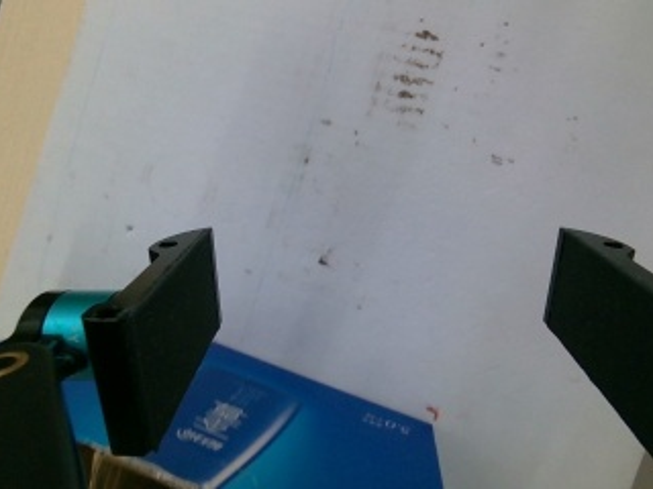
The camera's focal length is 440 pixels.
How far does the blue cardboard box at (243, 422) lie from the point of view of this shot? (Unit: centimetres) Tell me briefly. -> The blue cardboard box at (243, 422) sits about 23.9 cm away.
